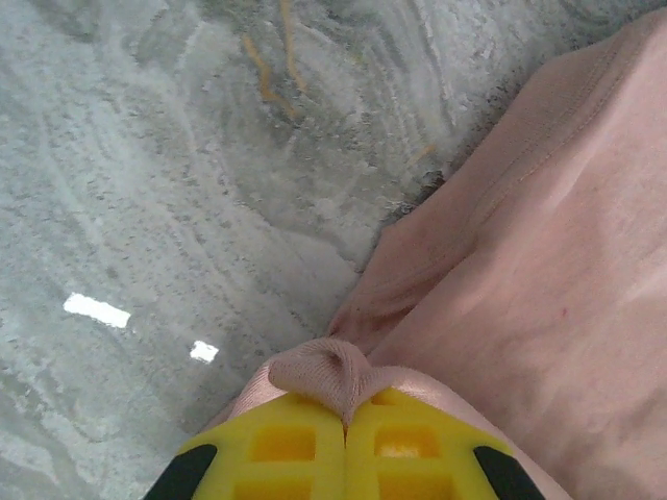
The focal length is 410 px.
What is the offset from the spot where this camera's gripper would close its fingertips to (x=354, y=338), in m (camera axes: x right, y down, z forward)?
(0.006, 0.002, 0.079)

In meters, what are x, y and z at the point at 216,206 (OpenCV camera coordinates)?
(-0.043, -0.015, 0.143)

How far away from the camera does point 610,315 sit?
0.665 feet

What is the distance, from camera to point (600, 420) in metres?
0.227

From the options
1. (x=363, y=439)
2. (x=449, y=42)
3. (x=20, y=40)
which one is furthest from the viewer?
(x=449, y=42)

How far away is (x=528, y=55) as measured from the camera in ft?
0.485

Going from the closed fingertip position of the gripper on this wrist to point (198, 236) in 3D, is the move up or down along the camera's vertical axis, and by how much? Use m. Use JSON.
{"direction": "up", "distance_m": 0.040}

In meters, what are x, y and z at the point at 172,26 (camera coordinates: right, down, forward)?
(-0.050, -0.068, 0.122)

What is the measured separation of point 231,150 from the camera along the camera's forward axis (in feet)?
0.452

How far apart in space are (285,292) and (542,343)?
13.0 cm

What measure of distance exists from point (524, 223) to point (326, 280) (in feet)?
0.245

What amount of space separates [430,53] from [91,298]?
5.79 inches

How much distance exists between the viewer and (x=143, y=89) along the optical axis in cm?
12.6

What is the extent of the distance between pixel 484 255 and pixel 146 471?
165mm

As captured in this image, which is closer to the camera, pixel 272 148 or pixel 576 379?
pixel 272 148

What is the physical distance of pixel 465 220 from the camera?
0.493ft

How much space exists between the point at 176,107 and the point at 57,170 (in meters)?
0.043

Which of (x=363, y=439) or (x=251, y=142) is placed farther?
(x=251, y=142)

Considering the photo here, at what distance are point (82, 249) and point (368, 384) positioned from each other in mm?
113

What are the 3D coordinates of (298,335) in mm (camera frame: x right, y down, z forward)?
(-16, 35, 166)

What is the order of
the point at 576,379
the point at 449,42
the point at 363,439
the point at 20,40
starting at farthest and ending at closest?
1. the point at 576,379
2. the point at 449,42
3. the point at 20,40
4. the point at 363,439

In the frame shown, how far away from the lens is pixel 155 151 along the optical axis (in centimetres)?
13.3

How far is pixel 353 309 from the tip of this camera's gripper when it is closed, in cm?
7.4

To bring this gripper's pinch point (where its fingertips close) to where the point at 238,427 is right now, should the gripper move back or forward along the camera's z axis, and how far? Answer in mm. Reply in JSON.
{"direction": "back", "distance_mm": 23}

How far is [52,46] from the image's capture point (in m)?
0.118

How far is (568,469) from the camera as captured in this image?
0.755 ft

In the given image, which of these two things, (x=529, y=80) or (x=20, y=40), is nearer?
(x=20, y=40)
